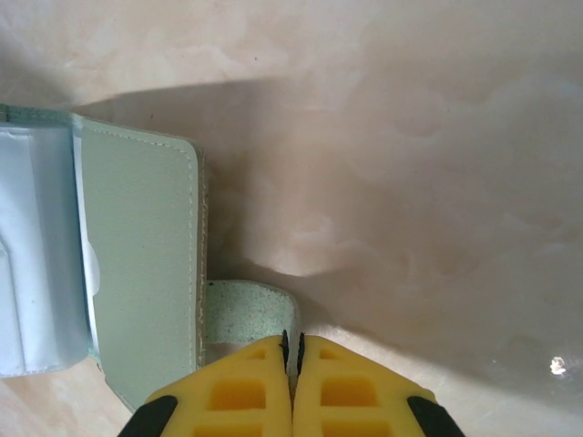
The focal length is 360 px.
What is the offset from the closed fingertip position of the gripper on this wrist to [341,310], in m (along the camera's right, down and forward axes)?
(0.014, -0.010, 0.010)

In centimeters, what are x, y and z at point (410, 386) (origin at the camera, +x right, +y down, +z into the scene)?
(2.2, 3.0, 6.5)

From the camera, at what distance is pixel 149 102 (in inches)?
4.48

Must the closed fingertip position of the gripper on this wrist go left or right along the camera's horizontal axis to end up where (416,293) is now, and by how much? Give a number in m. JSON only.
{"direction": "right", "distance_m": 0.032}

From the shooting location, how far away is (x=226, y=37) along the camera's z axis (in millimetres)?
98

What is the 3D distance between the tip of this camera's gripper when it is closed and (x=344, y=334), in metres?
0.02

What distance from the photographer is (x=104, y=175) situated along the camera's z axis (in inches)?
4.38

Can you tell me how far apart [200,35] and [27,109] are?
6.8 centimetres

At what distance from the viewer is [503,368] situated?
3.49 inches

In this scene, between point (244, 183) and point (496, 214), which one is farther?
point (244, 183)

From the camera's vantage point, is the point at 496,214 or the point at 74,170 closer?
the point at 496,214

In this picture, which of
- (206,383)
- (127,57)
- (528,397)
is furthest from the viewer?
(127,57)

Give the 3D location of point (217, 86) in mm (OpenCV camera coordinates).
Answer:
(-21, -39, 103)

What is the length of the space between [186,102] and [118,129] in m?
0.02

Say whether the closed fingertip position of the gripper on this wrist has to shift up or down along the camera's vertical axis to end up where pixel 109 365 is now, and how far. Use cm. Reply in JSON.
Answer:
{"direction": "down", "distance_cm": 1.8}

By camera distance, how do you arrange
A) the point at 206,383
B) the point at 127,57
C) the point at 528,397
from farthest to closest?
the point at 127,57
the point at 528,397
the point at 206,383

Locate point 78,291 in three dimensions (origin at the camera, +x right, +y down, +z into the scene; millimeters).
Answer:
(-81, 26, 134)

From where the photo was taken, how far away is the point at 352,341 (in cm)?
10.4

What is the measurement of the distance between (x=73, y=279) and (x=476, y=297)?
0.441 feet

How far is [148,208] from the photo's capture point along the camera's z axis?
101 millimetres

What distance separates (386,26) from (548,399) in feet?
0.32

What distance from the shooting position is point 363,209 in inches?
3.69

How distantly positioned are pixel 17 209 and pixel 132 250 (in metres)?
0.04

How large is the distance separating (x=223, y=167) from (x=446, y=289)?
7.1 centimetres

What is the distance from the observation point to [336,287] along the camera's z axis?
0.10 m

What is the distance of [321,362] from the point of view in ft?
0.25
